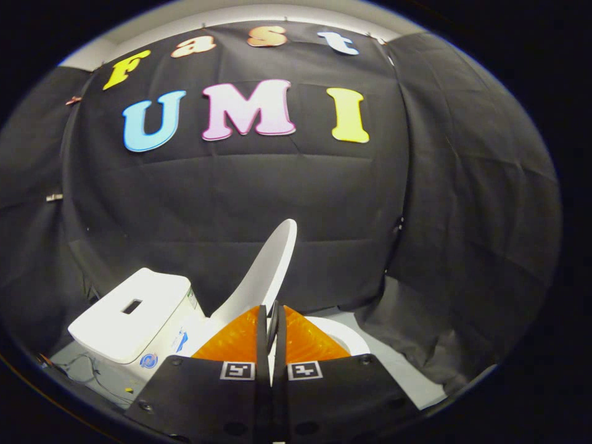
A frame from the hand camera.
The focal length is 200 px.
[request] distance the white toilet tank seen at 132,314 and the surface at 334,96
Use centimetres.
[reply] Roughly 112.7 cm
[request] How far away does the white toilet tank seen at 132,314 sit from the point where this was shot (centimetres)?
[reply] Roughly 29.2 cm
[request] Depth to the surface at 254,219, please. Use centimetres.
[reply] Roughly 84.8 cm
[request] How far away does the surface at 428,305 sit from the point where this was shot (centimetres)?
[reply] Roughly 74.6 cm
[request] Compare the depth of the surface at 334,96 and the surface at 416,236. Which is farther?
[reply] The surface at 416,236
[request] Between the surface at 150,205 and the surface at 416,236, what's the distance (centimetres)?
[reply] Roughly 128.8 cm
